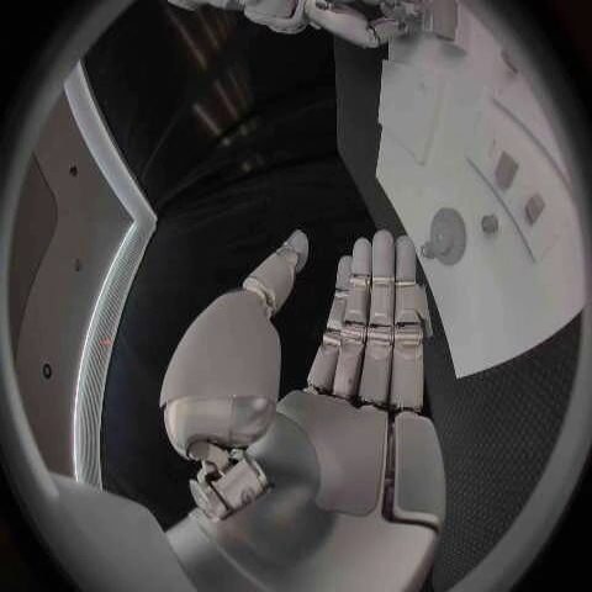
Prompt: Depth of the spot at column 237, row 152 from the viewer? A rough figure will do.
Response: About 1.03 metres.

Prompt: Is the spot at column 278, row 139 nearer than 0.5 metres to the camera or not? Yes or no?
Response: no

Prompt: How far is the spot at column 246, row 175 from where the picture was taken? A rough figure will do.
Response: Close to 1.21 metres.

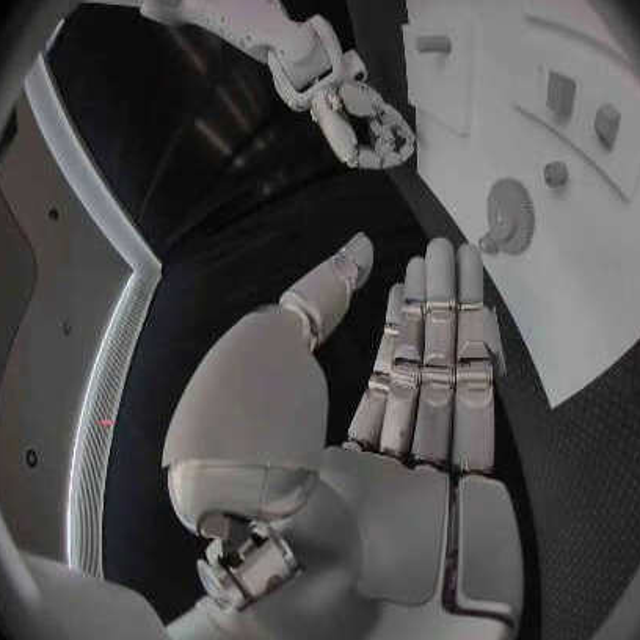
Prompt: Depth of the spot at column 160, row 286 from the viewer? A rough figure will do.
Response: About 1.47 metres.

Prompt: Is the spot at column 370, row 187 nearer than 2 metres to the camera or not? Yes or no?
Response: yes

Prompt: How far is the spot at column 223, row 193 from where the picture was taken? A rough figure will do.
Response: Close to 1.22 metres.

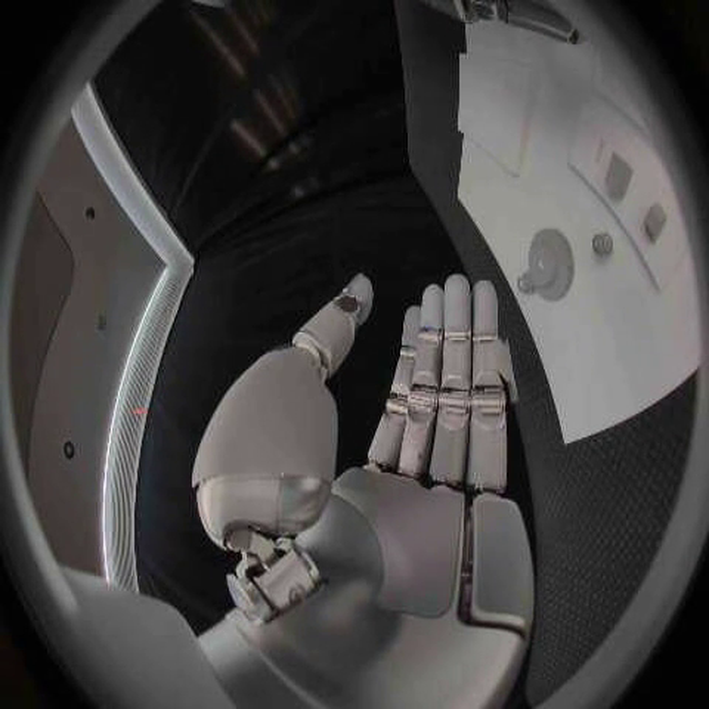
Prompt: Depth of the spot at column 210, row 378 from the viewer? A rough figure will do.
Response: About 0.89 metres.

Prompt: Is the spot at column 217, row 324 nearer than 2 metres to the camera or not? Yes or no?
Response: yes

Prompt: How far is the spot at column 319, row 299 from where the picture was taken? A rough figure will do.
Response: Close to 0.91 metres.

